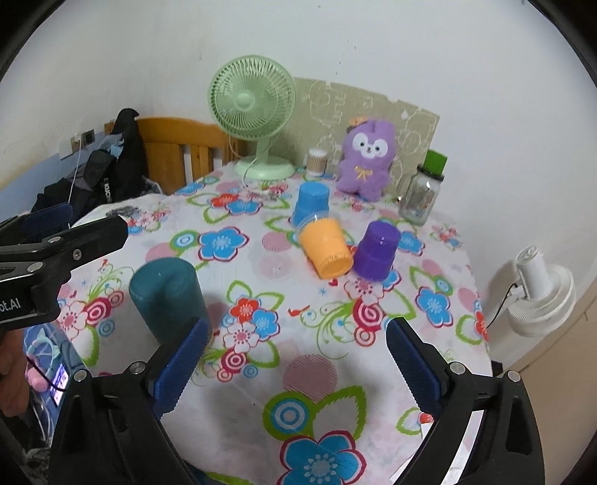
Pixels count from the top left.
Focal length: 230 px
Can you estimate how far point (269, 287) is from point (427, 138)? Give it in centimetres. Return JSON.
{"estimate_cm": 57.1}
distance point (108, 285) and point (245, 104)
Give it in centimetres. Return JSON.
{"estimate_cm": 44.3}
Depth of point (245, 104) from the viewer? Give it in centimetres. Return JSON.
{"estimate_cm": 41.6}
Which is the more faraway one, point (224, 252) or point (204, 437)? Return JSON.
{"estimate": "point (224, 252)"}
